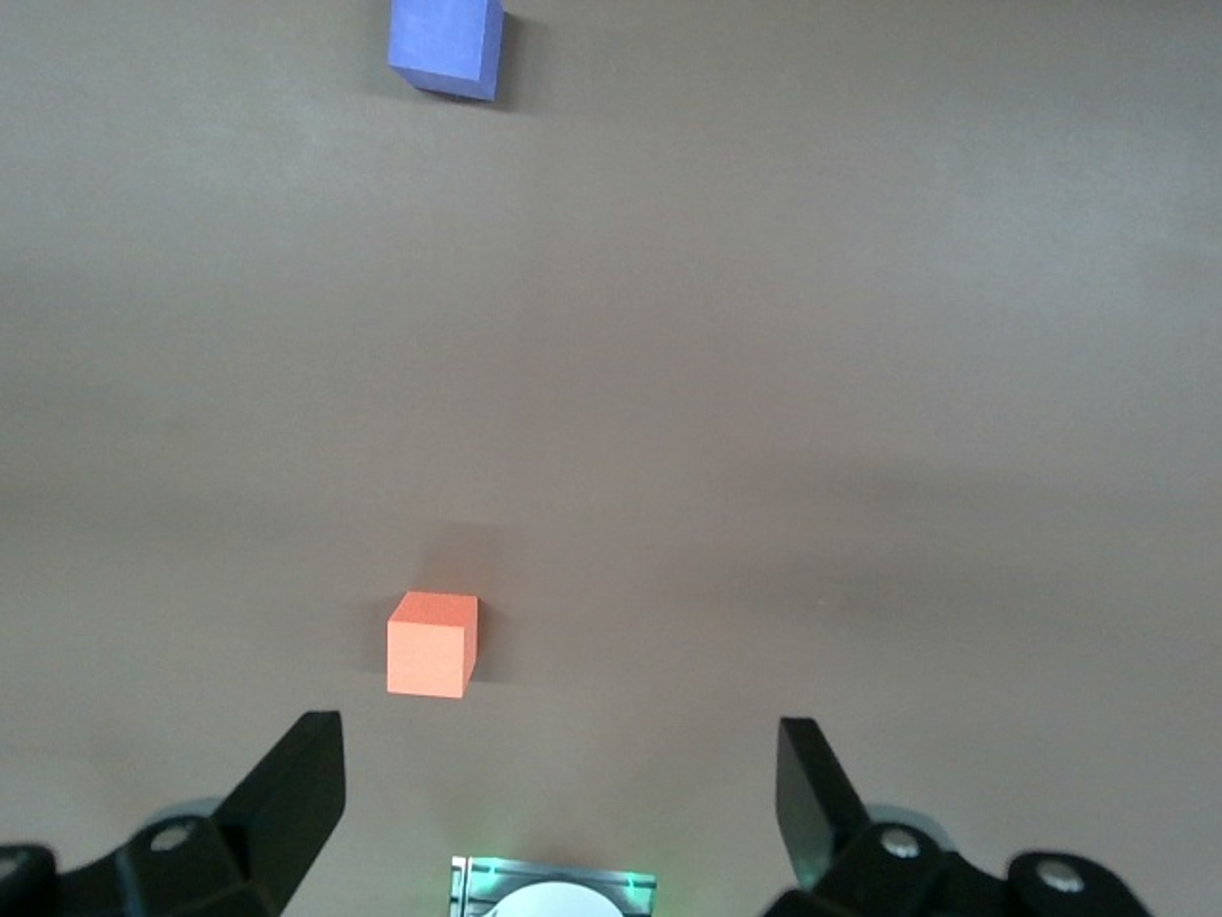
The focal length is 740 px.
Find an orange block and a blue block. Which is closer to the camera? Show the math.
Orange block: pixel (430, 629), depth ≈ 57.1 cm
Blue block: pixel (443, 39), depth ≈ 46.6 cm
Depths: 46.6 < 57.1
Closer to the camera: blue block
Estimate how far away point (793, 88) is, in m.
0.529
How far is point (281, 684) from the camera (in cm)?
65.0
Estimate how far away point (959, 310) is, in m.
0.568
